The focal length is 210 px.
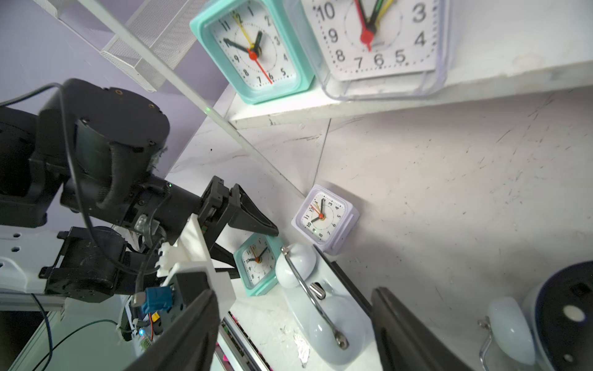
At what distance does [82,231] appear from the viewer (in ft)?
0.982

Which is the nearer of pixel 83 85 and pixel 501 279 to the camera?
pixel 83 85

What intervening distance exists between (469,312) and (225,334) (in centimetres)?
28.2

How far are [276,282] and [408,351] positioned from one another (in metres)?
0.214

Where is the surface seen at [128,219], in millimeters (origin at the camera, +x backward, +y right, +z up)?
(-202, -159, -35)

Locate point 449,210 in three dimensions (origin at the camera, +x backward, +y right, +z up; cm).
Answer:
(-21.1, 15.9, -2.8)

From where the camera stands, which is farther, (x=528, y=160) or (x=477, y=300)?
(x=528, y=160)

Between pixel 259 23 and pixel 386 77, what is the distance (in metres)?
0.074

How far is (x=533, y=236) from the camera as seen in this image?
0.174 meters

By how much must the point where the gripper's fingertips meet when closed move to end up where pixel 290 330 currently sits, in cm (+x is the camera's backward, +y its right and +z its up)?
(-14.5, -0.4, -11.0)

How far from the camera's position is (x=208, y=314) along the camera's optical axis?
85mm

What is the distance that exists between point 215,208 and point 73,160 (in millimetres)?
113

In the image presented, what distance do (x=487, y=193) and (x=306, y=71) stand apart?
0.209 meters

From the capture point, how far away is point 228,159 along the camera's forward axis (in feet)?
1.482

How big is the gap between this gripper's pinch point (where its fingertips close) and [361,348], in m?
0.073

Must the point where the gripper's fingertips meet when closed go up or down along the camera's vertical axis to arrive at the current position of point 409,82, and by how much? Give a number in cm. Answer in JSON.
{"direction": "up", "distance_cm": 9.6}

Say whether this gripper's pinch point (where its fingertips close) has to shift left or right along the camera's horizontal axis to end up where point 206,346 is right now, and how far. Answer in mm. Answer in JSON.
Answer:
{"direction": "left", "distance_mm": 36}

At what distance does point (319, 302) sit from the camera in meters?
0.149

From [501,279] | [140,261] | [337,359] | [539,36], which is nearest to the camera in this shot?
[539,36]

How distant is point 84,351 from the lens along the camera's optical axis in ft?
1.352

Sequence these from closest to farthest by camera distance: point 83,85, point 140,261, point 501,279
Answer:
point 83,85 → point 501,279 → point 140,261

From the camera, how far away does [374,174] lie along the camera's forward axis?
0.878 feet

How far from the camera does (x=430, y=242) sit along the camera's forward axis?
208 millimetres

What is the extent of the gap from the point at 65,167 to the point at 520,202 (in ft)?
1.275

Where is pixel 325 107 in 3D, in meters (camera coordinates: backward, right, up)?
(-0.127, 0.020, 0.042)

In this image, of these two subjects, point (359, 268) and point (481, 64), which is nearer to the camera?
point (481, 64)

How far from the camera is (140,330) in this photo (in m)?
0.335
